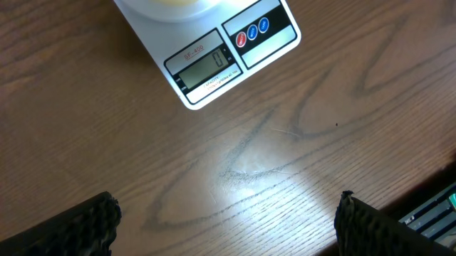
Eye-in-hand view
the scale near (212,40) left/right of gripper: Left.
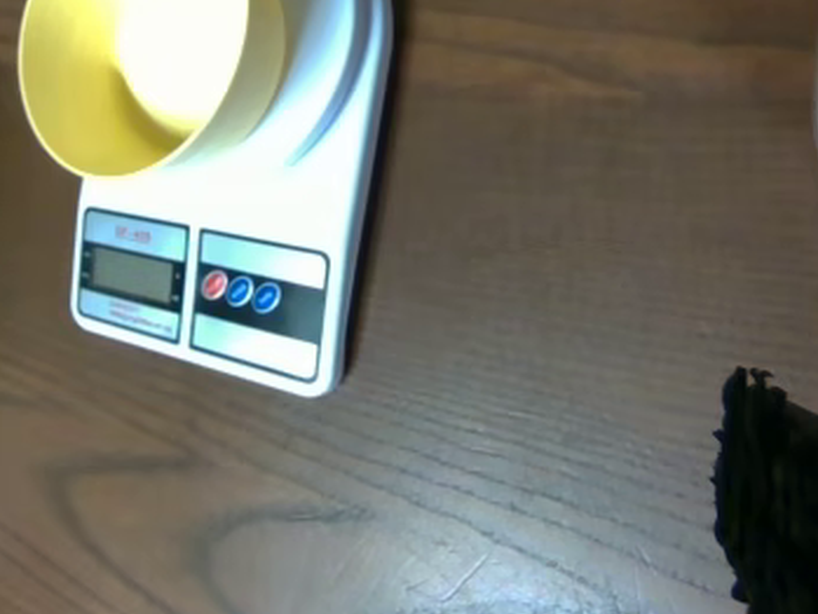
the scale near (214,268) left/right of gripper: Left.
